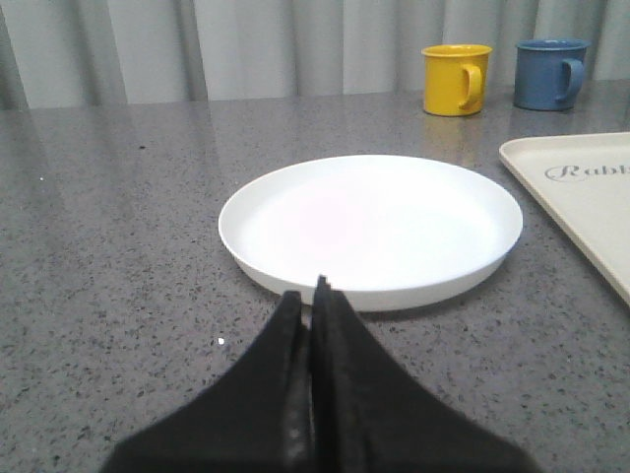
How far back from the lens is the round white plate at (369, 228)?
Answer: roughly 31.7 cm
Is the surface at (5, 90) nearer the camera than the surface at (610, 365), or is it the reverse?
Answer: the surface at (610, 365)
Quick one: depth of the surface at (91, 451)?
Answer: roughly 17.6 cm
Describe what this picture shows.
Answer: A shallow white dish sits on a dark speckled countertop, with a yellow mug and a blue mug behind it, a pale board-like object at the right edge, and dark gripper fingers in the foreground.
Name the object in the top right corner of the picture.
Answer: It is a blue mug.
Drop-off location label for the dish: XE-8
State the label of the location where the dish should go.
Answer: The dish should go to XE-8.
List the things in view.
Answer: White dish, yellow mug, blue mug, pale board-like object, speckled countertop, dark gripper
